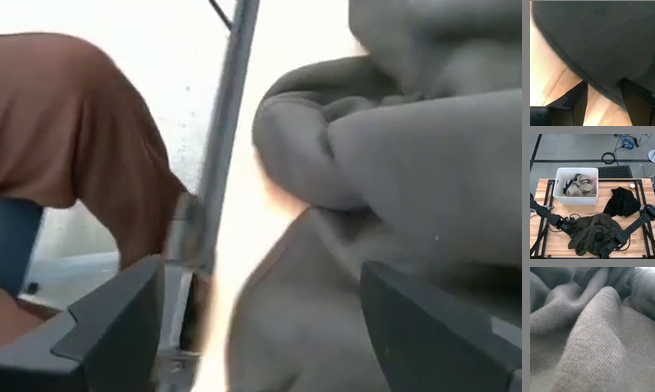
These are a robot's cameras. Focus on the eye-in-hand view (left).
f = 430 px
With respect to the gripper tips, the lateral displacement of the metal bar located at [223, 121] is 1 centimeter to the left.
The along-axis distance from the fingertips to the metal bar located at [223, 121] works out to 20 centimeters.
